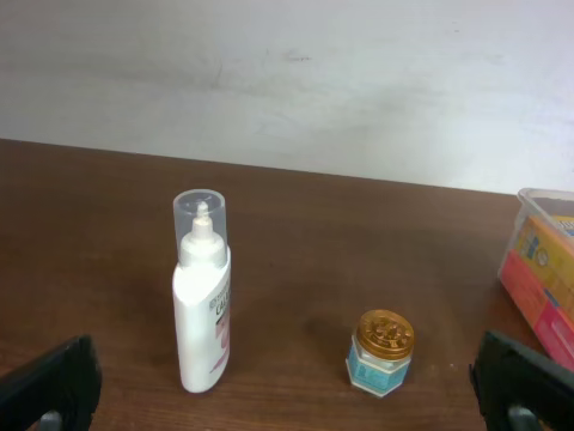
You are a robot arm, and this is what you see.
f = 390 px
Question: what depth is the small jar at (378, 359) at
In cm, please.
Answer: approximately 26.5 centimetres

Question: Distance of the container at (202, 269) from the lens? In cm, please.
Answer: approximately 22.8 centimetres

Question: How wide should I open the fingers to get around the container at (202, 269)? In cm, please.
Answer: approximately 3.5 centimetres

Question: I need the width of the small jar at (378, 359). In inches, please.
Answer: approximately 1.6 inches

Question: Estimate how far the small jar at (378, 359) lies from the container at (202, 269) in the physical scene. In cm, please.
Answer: approximately 13.5 centimetres

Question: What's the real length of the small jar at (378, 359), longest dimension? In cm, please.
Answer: approximately 5.9 centimetres

